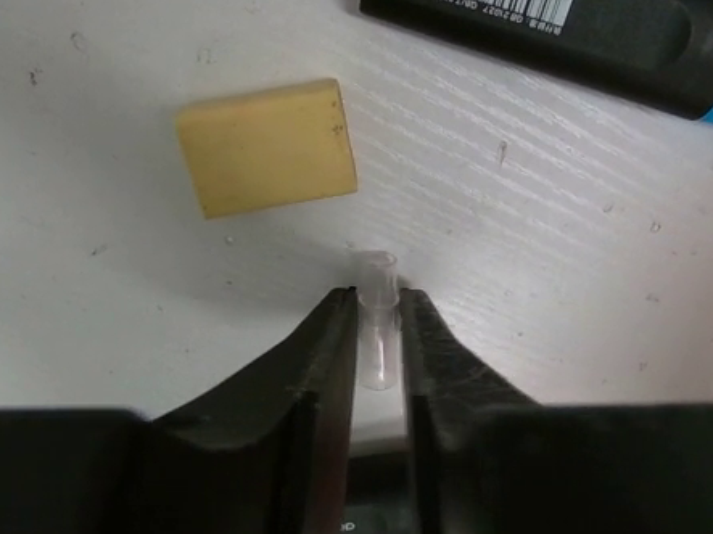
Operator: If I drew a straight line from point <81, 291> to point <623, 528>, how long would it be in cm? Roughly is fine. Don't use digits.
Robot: Fourteen centimetres.
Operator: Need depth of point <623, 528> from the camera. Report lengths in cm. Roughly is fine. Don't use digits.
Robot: Three centimetres.
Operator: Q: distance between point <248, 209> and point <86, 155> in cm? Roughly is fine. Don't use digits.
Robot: Four centimetres.
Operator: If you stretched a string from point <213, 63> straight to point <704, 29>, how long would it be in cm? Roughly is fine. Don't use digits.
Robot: Nine centimetres.
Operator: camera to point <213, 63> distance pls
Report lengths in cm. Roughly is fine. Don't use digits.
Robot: Thirteen centimetres.
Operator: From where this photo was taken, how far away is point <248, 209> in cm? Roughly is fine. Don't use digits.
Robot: Thirteen centimetres.
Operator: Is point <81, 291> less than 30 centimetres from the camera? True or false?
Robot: True.
